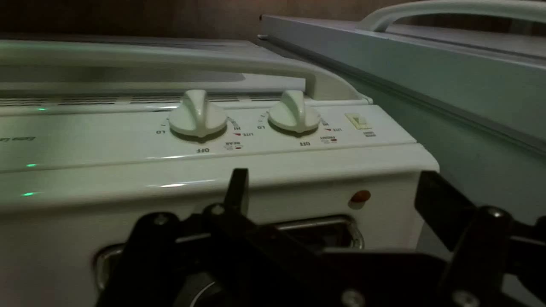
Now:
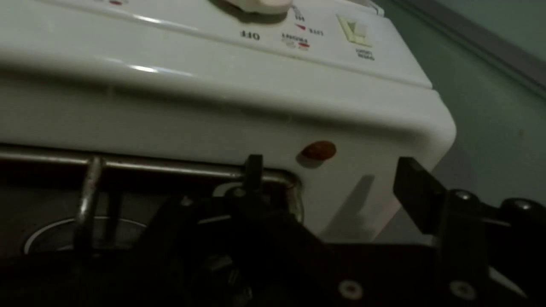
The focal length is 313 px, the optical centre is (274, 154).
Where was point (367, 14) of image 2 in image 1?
[363, 106]
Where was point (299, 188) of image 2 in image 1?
[354, 223]
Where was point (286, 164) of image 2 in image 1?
[342, 210]
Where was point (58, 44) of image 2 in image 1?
[228, 176]
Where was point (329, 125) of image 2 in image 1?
[361, 181]
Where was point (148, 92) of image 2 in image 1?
[268, 188]
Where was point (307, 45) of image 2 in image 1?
[335, 139]
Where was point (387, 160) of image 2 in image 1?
[403, 193]
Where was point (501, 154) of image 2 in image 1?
[473, 171]
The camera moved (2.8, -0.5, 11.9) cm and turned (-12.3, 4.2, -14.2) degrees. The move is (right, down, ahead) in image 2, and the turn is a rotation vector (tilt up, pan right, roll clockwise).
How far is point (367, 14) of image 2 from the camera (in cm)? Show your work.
In image 1: (363, 106)
Lens distortion: small
Without the rotation = (363, 106) rotated by (12.3, -4.2, 14.2) degrees = (360, 58)
Parallax in y = 58 - 14 = 44 px
Pixels from centre = 58 - 154 = -96 px
Depth = (focal length * move down - pixels from centre * move ahead) / parallax = (313 * (-0.5) - (-96) * 11.9) / 44 = (-156.5 - (-1142.4)) / 44 = 985.9 / 44 = 22.4 cm
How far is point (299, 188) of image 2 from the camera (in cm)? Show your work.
In image 1: (354, 223)
Lens distortion: small
Without the rotation = (354, 223) rotated by (12.3, -4.2, 14.2) degrees = (318, 169)
Parallax in x = 318 - 299 = 19 px
Pixels from centre = 318 - 274 = 44 px
Depth = (focal length * move right - pixels from centre * move ahead) / parallax = (313 * 2.8 - 44 * 11.9) / 19 = (876.4 - 523.6) / 19 = 352.8 / 19 = 18.6 cm
